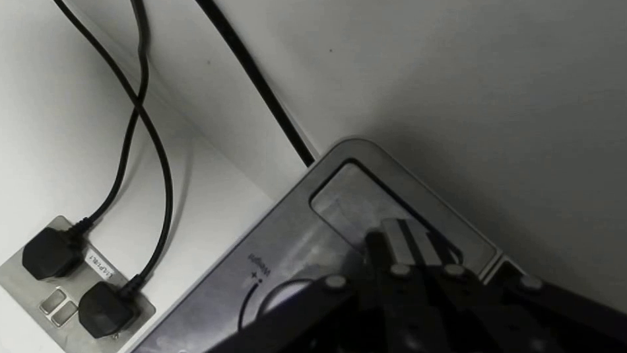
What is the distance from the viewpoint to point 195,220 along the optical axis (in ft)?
1.612

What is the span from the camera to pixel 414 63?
0.161m

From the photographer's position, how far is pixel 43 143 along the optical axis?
1.649 feet

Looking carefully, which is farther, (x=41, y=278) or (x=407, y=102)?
(x=41, y=278)

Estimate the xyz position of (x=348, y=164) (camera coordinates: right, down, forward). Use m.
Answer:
(0.015, -0.005, 0.186)

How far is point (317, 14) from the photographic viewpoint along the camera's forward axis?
182 mm

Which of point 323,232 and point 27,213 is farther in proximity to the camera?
point 27,213

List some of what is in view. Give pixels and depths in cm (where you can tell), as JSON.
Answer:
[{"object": "dial", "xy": [289, 293]}, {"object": "rectangular button", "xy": [355, 198], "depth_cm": 18.2}]

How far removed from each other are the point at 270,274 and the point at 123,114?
0.418 metres

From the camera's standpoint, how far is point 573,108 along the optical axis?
0.127m

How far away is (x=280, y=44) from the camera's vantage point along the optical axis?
222 mm

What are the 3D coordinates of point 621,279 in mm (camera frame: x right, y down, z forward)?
(113, 38, 166)

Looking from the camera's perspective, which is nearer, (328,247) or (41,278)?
(328,247)

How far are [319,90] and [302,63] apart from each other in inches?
0.64

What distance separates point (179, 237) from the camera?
48.4 centimetres

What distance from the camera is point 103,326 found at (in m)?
0.432

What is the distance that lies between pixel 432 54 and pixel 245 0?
0.104 m

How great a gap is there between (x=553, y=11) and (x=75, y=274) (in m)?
0.487
